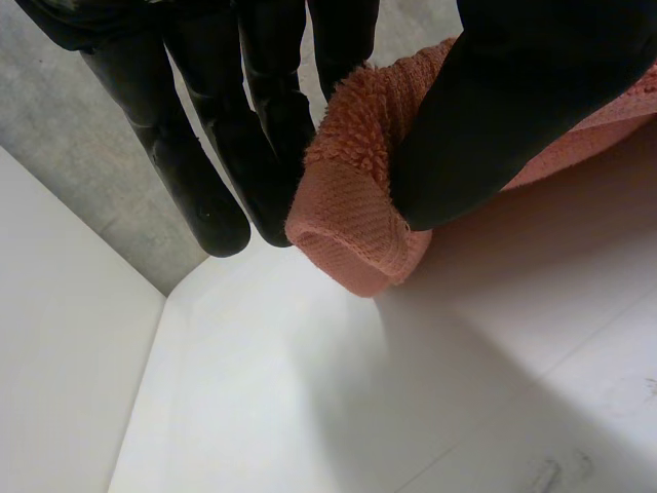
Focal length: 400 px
Of point (247, 358) and point (371, 300), the one in front from the camera's view is point (371, 300).
The estimated depth of point (354, 397) from the camera is 21.0 centimetres.
The estimated depth of point (67, 255) from the camera is 49.9 centimetres.
The camera sees point (29, 319) at a depth of 37.6 centimetres.
The camera sees point (75, 127) at a depth of 56.3 centimetres.
The depth at point (546, 295) is 18.4 centimetres.
